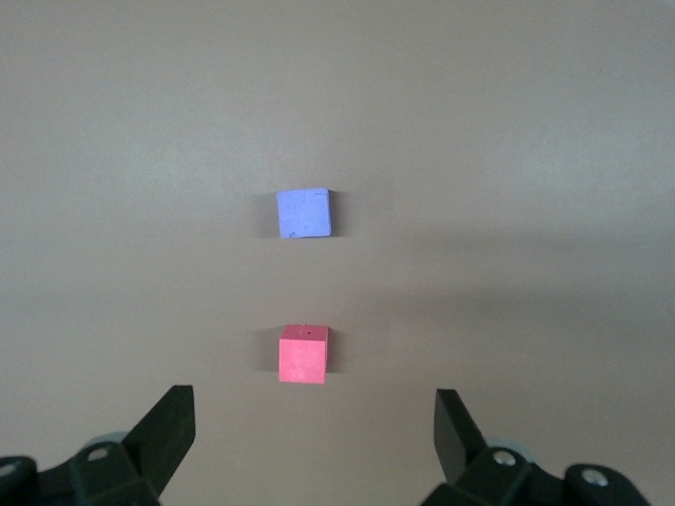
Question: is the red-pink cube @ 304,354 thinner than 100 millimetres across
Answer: yes

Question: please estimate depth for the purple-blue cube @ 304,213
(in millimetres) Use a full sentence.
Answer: From the lens, the purple-blue cube @ 304,213 is about 503 millimetres away.

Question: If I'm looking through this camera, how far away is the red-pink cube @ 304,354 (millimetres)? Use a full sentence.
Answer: In this image, the depth of the red-pink cube @ 304,354 is roughly 532 millimetres.

